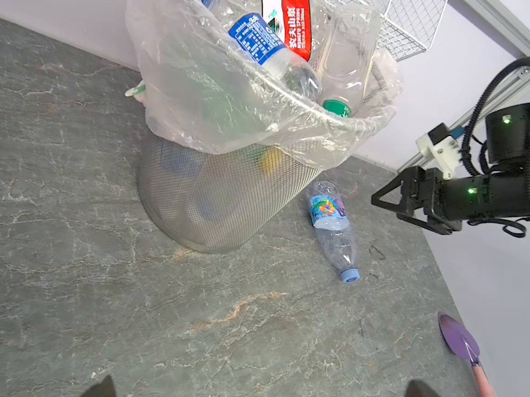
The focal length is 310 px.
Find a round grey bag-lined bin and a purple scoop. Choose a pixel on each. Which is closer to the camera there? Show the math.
Round grey bag-lined bin: at (210, 198), depth: about 37.6 cm
Purple scoop: at (459, 340), depth: about 64.3 cm
Compare the depths: 37.6 < 64.3
Answer: round grey bag-lined bin
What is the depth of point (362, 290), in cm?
60.7
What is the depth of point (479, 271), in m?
0.75
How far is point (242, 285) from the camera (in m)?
0.47
